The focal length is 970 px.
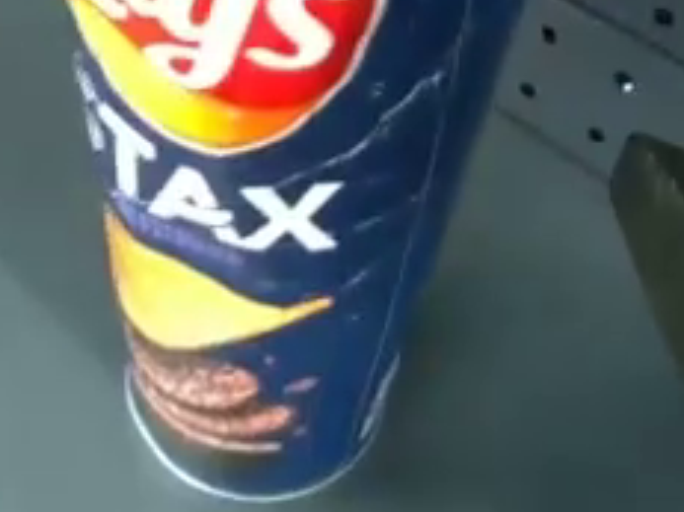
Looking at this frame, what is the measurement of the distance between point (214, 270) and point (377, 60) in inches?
2.04

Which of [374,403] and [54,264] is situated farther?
[54,264]

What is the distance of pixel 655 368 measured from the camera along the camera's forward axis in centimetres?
28.4

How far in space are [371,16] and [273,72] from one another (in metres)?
0.013

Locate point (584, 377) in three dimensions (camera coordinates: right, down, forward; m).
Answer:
(0.063, 0.032, 0.279)

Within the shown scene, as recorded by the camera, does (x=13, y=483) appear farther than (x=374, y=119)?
Yes

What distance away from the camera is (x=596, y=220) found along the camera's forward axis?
12.30 inches

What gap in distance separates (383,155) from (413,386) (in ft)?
0.486

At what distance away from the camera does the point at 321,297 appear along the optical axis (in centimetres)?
15.9

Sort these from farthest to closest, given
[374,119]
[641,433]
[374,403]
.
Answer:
[641,433] → [374,403] → [374,119]

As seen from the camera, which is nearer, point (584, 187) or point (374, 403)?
point (374, 403)

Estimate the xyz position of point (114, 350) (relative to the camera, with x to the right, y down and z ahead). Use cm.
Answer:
(-6.2, 2.6, 26.2)

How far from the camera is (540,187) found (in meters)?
0.317

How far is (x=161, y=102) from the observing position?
12.2cm

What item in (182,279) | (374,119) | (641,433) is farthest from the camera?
(641,433)

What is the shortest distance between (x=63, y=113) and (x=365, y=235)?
0.191m

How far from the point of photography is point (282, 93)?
4.56 inches

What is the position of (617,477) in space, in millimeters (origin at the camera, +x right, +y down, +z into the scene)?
(67, 55, 264)

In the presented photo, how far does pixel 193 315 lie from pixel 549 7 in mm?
181

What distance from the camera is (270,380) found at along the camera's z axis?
18.4cm

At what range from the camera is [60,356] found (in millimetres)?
259

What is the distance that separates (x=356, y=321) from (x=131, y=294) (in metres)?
0.043

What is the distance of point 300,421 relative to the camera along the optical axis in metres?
0.204
